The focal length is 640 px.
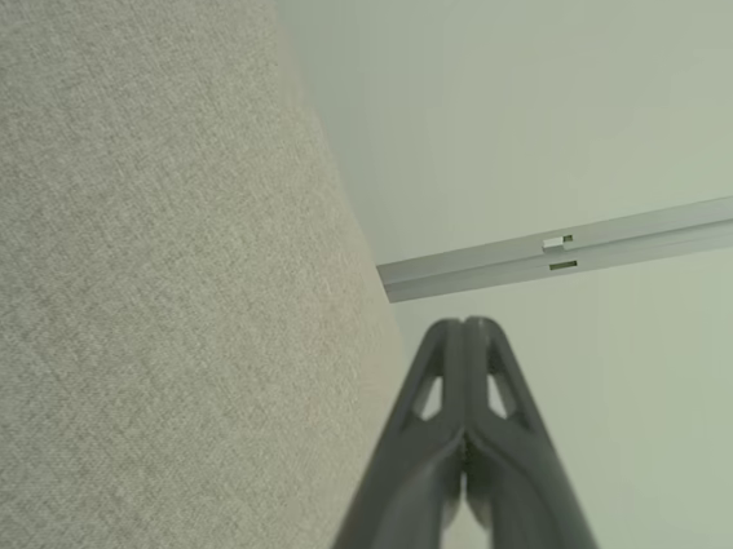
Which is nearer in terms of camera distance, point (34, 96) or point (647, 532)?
point (34, 96)

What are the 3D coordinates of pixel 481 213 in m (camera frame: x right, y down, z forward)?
(0.143, -0.075, 0.763)

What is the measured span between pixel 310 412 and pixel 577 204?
0.52 meters

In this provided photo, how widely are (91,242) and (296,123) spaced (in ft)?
0.63

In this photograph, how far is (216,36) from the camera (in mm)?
320

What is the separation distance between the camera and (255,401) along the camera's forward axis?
281 millimetres

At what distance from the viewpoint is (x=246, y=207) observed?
0.31 metres

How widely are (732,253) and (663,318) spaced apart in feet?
0.39

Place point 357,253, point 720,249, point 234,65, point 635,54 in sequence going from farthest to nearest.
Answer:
1. point 720,249
2. point 635,54
3. point 357,253
4. point 234,65

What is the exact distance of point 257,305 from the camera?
0.979ft

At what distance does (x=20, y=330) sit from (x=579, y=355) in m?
0.76

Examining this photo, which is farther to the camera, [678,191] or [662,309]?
[662,309]

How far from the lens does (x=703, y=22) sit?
1.997ft

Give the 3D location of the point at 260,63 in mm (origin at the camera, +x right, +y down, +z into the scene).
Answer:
(-56, -115, 359)

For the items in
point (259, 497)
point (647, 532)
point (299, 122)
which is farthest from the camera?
point (647, 532)

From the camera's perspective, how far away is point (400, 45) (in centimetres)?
69.3

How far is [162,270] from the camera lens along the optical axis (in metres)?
0.24

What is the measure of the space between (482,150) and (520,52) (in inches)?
4.49

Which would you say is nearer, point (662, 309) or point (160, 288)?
point (160, 288)

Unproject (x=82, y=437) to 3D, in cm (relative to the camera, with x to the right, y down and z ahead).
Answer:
(-8.5, 4.9, 19.9)

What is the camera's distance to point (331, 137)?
29.98 inches

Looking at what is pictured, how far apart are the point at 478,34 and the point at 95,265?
0.56m

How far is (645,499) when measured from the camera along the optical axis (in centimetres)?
92.7
